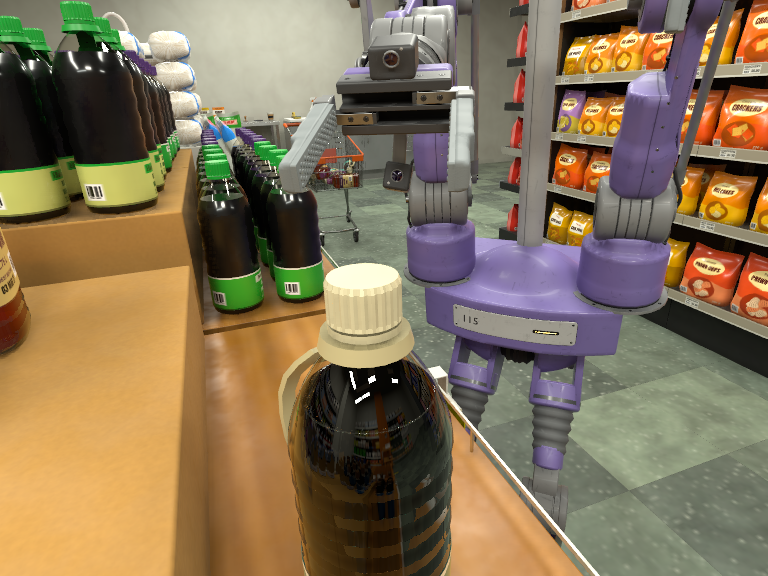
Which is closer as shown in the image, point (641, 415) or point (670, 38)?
point (641, 415)

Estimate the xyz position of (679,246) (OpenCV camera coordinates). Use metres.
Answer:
(1.485, -0.209, 2.370)

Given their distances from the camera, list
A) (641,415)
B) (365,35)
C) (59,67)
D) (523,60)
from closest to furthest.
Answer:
1. (365,35)
2. (59,67)
3. (641,415)
4. (523,60)

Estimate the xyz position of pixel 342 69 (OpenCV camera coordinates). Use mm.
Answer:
(-613, -3226, 6962)

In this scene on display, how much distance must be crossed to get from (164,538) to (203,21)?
7281mm

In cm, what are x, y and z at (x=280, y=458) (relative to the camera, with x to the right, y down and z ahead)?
(-11.1, 18.4, 50.8)

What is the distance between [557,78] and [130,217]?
285.1 centimetres

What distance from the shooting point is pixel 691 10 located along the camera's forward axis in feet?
1.858

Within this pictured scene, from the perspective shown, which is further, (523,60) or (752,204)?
(523,60)

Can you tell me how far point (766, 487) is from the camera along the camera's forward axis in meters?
1.495

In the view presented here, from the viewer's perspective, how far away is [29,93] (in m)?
0.660

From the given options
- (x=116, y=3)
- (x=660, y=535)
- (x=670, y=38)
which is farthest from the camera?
(x=116, y=3)

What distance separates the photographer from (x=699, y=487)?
1504mm

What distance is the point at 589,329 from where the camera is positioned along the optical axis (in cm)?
86.4

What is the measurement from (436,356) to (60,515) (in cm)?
207.6

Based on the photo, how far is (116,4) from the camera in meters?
5.804

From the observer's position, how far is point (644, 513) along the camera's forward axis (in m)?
1.420

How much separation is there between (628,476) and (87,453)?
166.7 cm

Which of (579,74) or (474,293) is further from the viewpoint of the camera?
(579,74)

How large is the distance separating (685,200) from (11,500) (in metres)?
2.646

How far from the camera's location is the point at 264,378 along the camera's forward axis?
65.4cm

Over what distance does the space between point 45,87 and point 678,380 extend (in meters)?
2.348

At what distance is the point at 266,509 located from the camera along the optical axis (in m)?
0.446
